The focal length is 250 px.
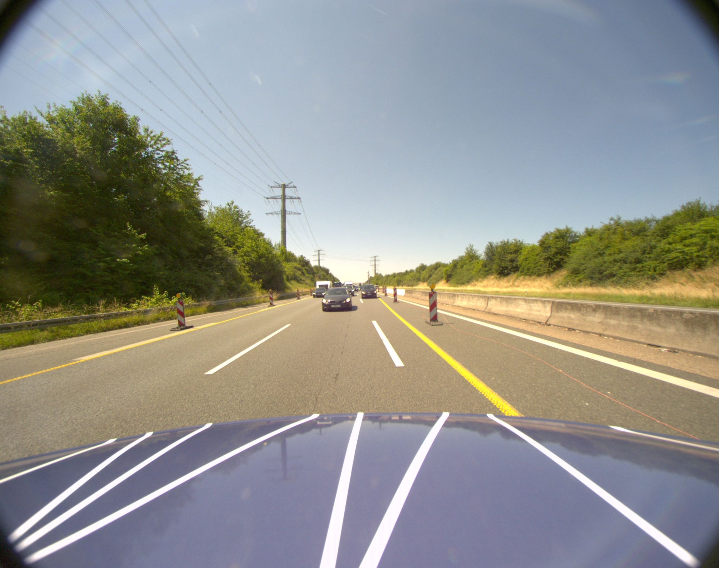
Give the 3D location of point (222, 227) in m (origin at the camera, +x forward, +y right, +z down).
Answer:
(33.96, -18.68, -7.95)

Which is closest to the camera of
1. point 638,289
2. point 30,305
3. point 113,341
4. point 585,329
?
point 585,329

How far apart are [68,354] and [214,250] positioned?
22103 millimetres

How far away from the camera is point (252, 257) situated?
32.8m

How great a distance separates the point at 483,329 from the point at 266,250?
117ft

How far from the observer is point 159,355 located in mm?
6780

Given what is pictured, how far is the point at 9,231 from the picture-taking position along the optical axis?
1271cm

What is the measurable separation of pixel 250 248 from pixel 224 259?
637 centimetres

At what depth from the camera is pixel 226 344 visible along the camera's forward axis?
25.7ft

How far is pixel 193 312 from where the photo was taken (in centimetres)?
1640

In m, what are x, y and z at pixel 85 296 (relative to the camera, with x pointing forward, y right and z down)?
(13.72, -14.96, 0.55)

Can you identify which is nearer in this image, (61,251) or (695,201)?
(61,251)

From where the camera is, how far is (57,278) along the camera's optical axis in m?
13.5

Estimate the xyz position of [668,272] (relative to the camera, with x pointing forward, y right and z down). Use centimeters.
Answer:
(2357, 2867, -134)

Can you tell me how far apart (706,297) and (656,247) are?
10804 mm

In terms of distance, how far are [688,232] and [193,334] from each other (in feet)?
132

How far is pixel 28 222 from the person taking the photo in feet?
44.5

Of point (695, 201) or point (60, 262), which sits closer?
point (60, 262)

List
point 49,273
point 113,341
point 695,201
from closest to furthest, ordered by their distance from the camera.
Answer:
point 113,341
point 49,273
point 695,201

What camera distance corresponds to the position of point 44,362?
6.52 metres

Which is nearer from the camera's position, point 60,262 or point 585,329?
point 585,329

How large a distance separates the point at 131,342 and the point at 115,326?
3922mm

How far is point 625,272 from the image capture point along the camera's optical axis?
26.0 meters
